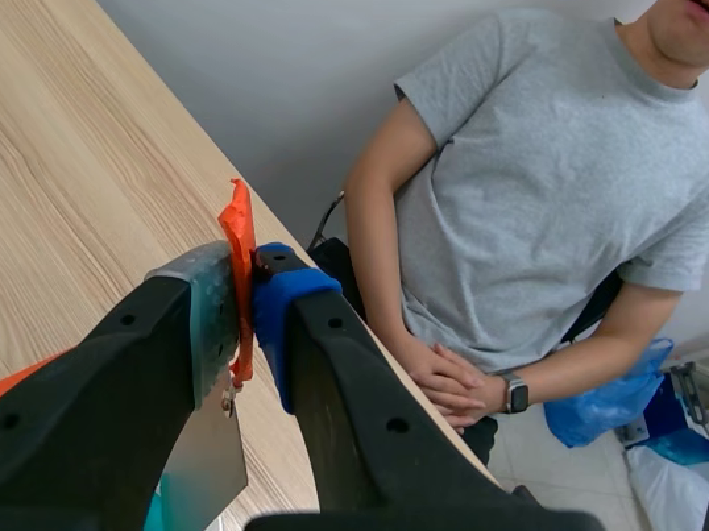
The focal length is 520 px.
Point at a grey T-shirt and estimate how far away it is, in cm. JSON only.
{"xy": [568, 175], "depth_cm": 73.2}
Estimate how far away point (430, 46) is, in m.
0.891
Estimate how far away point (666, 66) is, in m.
0.695
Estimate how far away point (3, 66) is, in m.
0.547
